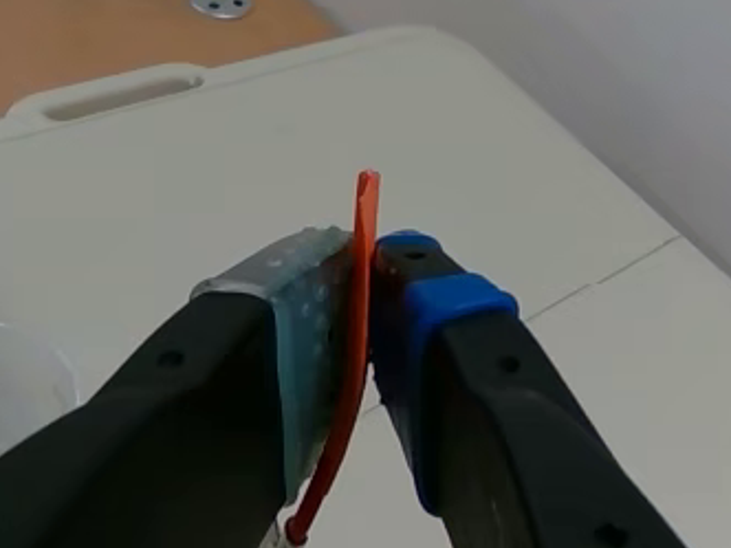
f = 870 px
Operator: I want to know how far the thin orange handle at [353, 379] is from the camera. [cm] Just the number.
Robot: 12.7
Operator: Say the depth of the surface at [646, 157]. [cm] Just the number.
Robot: 73.4
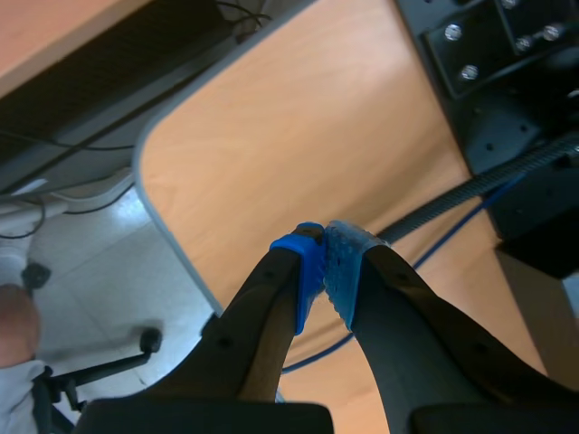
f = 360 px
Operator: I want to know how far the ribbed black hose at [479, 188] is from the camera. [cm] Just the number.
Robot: 25.8
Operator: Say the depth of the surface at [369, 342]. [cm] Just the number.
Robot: 9.9
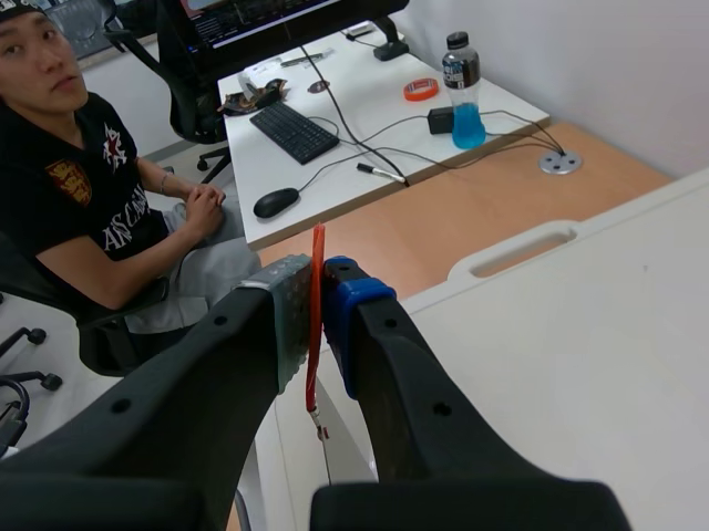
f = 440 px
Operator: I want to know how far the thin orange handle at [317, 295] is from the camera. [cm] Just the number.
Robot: 12.3
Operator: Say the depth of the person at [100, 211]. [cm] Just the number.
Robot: 98.1
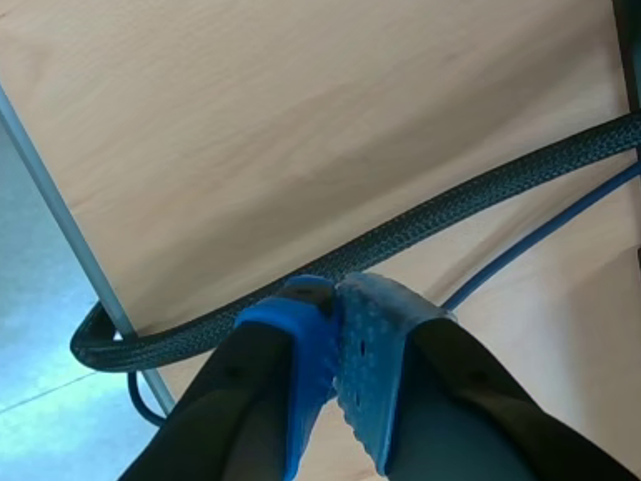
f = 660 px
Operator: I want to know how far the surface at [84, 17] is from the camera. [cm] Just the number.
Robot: 24.4
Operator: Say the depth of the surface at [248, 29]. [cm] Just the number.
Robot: 25.6
